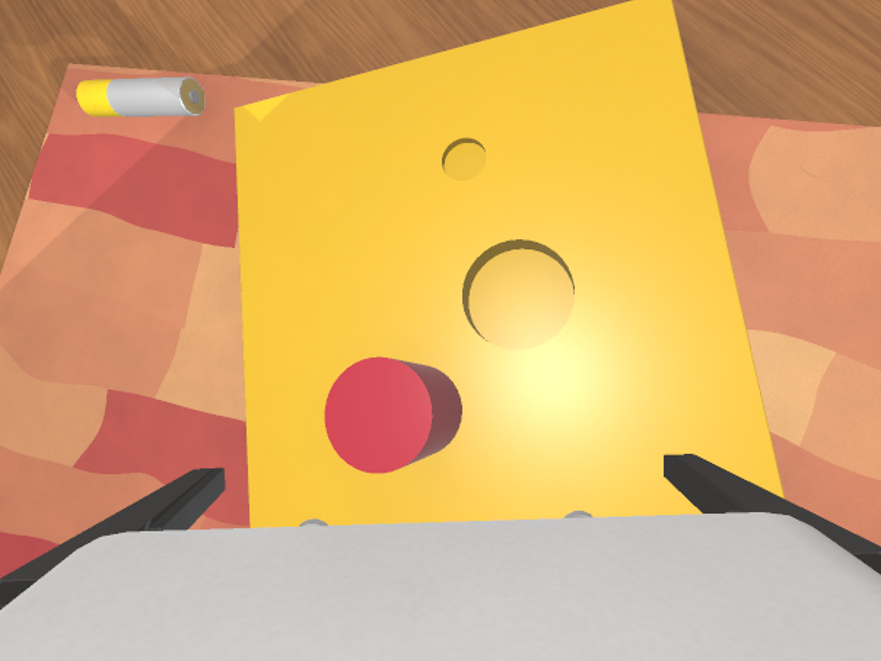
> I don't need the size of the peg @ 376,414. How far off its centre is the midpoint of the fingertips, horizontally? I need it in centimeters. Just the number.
3
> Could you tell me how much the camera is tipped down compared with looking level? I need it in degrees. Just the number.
74
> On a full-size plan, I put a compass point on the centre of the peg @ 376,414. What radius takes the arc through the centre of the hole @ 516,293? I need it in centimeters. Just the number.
6
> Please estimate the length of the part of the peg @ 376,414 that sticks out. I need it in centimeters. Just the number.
4
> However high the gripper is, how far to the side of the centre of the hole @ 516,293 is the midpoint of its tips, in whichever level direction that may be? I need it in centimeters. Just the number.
6
